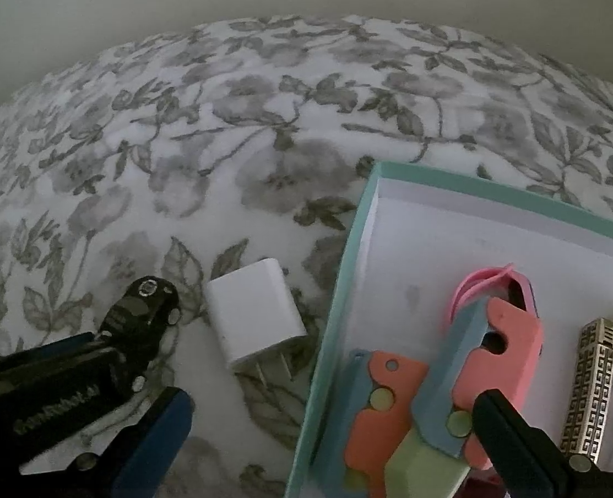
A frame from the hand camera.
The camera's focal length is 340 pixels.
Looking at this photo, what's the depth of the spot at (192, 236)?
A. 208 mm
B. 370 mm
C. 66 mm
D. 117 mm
A.
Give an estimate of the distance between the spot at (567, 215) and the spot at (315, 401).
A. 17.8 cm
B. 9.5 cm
A.
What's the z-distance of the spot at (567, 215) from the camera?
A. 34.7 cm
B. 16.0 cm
B.
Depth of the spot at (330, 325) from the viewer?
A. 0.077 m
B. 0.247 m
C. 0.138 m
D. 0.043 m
C.
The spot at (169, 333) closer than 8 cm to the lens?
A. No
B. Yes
A.
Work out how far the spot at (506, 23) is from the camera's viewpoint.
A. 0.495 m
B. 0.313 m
B.
